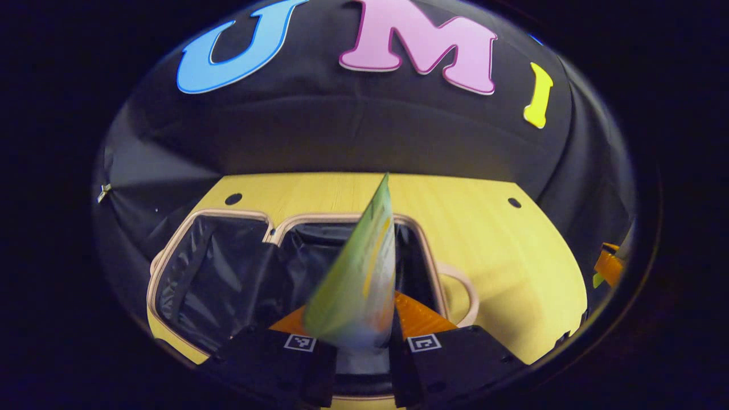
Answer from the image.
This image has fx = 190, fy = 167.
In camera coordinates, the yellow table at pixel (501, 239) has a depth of 0.31 metres.
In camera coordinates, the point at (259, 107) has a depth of 0.28 metres.
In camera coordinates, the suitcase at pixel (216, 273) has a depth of 0.18 metres.
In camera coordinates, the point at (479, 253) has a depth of 0.29 metres.
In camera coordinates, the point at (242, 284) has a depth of 0.17 metres.
